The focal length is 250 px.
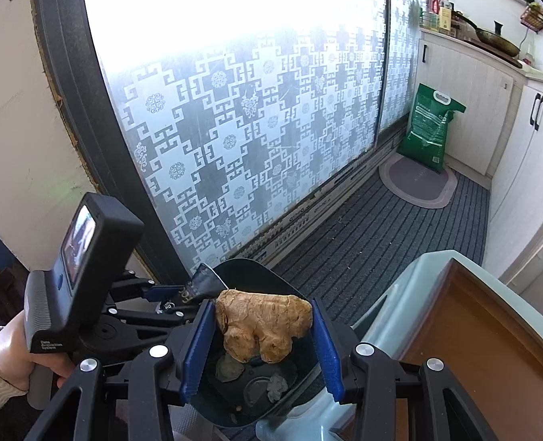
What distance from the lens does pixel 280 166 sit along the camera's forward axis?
0.558 m

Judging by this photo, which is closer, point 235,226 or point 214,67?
point 214,67

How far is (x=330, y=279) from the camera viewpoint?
0.684 meters

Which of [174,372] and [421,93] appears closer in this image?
[174,372]

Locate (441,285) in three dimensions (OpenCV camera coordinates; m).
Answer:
(0.140, 0.050, 0.161)

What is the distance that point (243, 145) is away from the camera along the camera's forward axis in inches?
17.62

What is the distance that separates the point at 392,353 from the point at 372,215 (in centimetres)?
78.0

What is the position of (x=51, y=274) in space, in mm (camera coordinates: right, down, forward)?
(-162, 36, 124)

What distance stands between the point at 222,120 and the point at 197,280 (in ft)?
0.881

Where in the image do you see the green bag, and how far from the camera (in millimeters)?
(428, 128), 1010 millimeters

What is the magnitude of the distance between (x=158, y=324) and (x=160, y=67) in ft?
1.009

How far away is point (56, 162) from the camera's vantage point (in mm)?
182

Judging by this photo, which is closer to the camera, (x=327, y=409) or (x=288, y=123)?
(x=327, y=409)

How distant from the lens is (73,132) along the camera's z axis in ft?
0.630

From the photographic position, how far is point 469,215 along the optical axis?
0.844 metres

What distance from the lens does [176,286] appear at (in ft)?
0.802

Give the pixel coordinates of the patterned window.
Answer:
[246, 130]

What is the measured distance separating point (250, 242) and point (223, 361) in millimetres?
305

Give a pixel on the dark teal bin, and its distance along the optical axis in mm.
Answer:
(258, 274), 402 mm

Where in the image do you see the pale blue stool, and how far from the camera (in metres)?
[414,286], 0.193 metres

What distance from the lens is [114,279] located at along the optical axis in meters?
0.121
